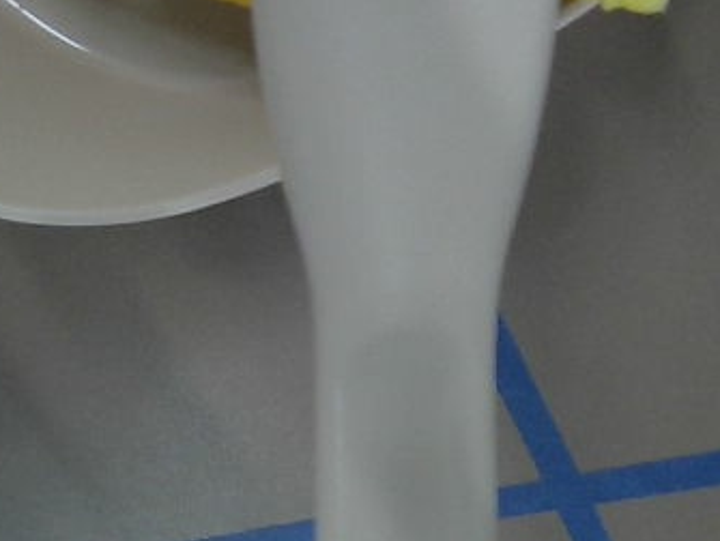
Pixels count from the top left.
The distance between the lens and the spot at (160, 505) is 31.7 cm.
The camera is separated from the spot at (506, 56) by 13.5 cm.
The segment joining the spot at (160, 505) and the spot at (41, 262) has a length of 8.9 cm.
The spot at (398, 3) lies at roughly 13.0 cm from the camera.
Looking at the spot at (506, 41) and the spot at (516, 451), what sits nearer the lens is the spot at (506, 41).
Relative to the camera, the spot at (41, 262) sits at a depth of 28.5 cm.
The spot at (349, 312) sits 13.4 cm from the camera.
